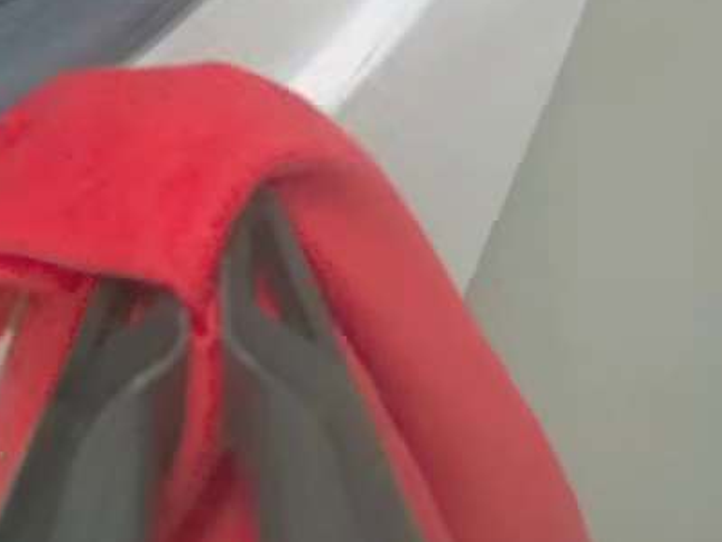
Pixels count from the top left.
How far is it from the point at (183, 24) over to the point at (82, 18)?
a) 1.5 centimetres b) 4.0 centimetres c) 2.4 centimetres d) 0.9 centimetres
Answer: b) 4.0 centimetres
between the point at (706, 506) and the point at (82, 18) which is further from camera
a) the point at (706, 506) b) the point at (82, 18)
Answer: a) the point at (706, 506)
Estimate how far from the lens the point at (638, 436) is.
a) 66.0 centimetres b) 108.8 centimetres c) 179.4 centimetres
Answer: a) 66.0 centimetres
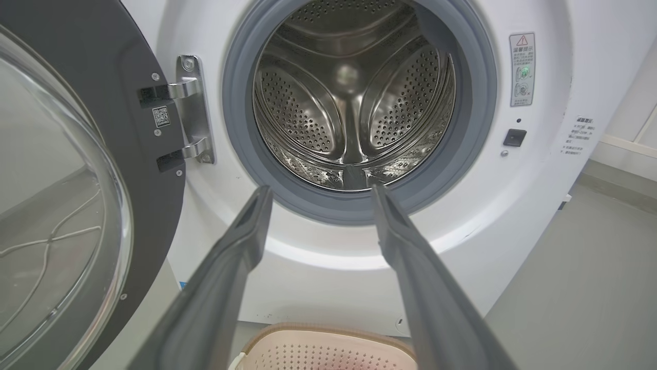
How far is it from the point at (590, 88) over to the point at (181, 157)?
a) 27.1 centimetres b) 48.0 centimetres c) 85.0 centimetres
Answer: b) 48.0 centimetres
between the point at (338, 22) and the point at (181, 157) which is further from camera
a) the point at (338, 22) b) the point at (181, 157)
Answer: a) the point at (338, 22)
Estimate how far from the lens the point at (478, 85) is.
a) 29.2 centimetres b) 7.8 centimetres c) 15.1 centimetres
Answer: a) 29.2 centimetres
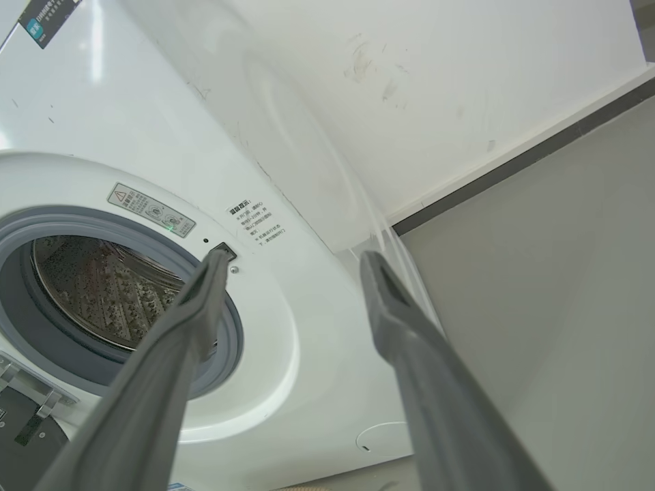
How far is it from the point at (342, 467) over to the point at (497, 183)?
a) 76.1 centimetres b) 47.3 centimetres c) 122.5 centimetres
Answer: a) 76.1 centimetres
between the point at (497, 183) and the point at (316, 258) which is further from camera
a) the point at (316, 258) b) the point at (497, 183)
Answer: b) the point at (497, 183)
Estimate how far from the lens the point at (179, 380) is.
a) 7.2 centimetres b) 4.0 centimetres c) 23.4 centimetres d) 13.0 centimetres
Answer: a) 7.2 centimetres
